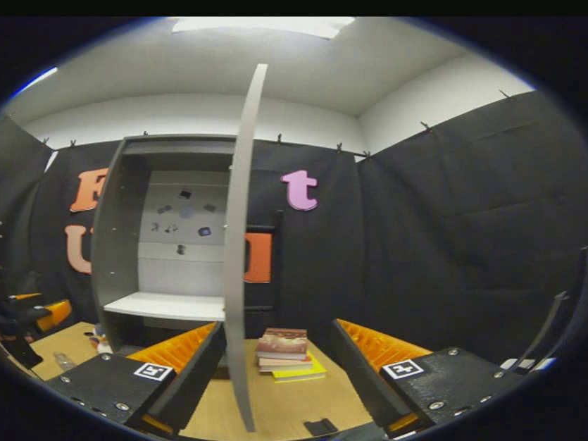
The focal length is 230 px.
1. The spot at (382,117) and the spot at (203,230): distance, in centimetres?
192.1
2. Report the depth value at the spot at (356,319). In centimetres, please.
100.4
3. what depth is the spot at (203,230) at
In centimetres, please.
82.1
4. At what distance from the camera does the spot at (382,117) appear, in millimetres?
1804
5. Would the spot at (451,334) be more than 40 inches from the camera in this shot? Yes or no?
no
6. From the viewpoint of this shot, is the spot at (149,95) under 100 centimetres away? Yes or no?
no
